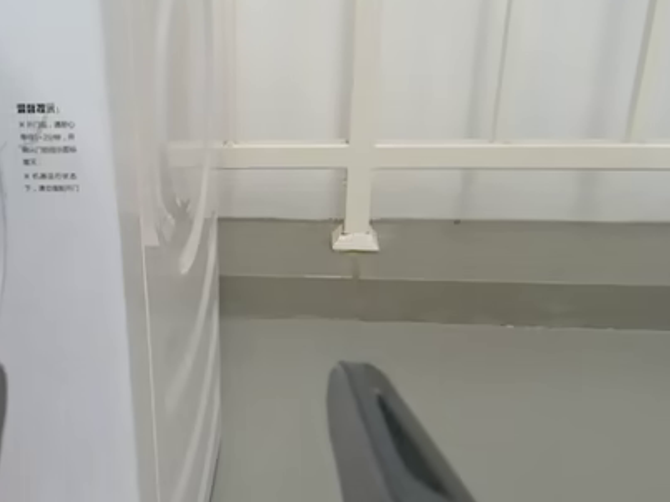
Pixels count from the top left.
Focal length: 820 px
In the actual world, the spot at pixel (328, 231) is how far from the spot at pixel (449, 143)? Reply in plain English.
Measured in 3D, the distance from the spot at pixel (328, 231) to the spot at pixel (449, 143) is 24 cm.

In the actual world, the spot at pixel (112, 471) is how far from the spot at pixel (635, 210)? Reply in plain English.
Measured in 3D, the distance from the spot at pixel (112, 471) to the spot at pixel (635, 210) is 122 cm.

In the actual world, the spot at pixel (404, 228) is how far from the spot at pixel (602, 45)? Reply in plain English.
Measured in 3D, the distance from the spot at pixel (404, 228) to the spot at pixel (602, 45) is 40 cm.

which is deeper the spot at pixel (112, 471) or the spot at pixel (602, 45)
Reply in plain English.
Between the spot at pixel (112, 471) and the spot at pixel (602, 45), the more distant from the lens is the spot at pixel (602, 45).

